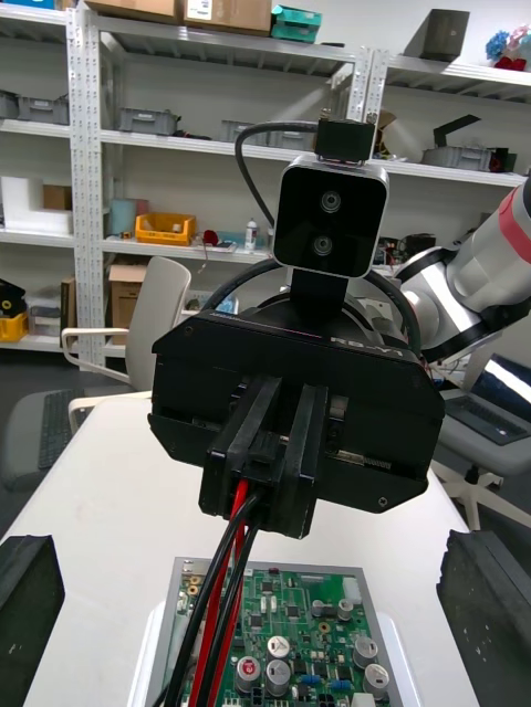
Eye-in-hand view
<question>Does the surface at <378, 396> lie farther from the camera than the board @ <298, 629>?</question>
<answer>No</answer>
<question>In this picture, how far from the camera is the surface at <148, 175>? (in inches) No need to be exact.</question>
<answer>Approximately 112 inches.</answer>
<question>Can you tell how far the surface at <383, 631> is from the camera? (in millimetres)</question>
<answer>426 millimetres, roughly.</answer>
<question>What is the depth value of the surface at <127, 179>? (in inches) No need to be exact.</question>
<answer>112 inches or so.</answer>
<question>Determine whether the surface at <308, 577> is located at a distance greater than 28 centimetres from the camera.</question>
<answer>Yes</answer>
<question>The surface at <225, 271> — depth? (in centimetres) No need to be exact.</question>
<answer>286 centimetres, roughly.</answer>
